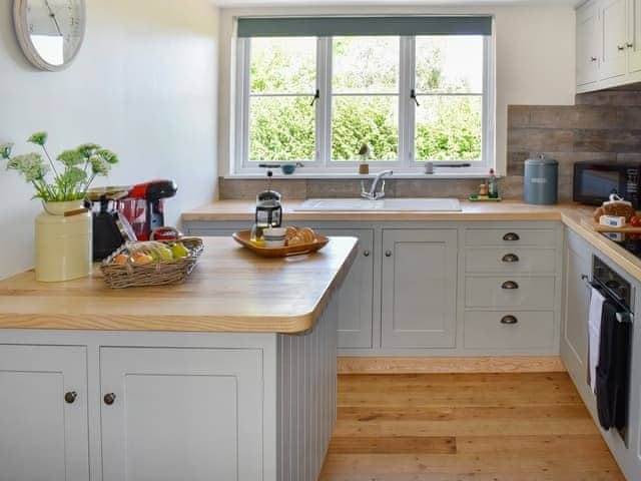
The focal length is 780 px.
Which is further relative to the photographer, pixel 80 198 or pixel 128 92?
pixel 128 92

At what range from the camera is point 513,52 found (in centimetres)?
476

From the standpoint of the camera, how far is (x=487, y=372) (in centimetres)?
429

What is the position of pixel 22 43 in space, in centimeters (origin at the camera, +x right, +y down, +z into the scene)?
(-88, -58, 232)

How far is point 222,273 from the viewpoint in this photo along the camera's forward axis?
2.40 meters

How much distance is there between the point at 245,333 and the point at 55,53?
123 cm

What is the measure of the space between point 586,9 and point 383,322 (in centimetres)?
213

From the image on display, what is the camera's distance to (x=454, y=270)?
4188mm

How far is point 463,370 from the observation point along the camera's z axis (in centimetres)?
430

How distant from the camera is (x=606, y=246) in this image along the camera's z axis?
3.10m

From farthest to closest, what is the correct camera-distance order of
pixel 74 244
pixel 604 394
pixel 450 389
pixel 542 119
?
pixel 542 119
pixel 450 389
pixel 604 394
pixel 74 244

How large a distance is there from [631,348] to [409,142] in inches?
95.3

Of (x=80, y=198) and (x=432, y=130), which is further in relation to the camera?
(x=432, y=130)

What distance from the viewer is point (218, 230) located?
420 cm

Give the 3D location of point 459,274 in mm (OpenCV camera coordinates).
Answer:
(742, 179, 4191)

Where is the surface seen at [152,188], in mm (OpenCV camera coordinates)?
(-595, -183, 2781)

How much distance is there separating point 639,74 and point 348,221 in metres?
1.57

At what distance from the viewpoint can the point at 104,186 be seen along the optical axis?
2.88 metres

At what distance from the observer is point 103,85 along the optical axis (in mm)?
2965

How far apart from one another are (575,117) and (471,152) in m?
0.65

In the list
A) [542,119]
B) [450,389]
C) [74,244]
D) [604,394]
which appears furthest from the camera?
[542,119]

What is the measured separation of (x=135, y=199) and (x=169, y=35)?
127cm

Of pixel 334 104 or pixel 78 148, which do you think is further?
pixel 334 104
